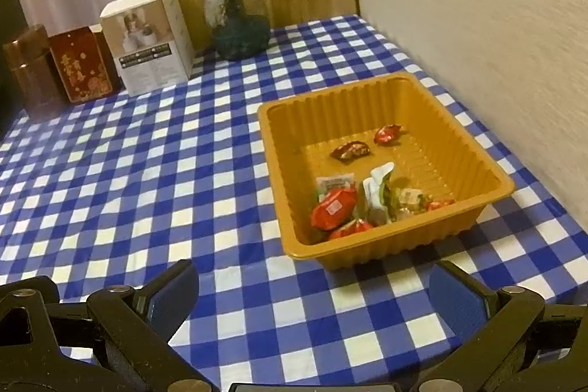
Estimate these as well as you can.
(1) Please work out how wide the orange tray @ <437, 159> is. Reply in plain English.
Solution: Approximately 21.7 cm.
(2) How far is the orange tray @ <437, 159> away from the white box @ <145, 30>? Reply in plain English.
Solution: Looks like 59.0 cm.
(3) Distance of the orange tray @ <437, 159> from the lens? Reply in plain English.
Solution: 49.8 cm from the camera.
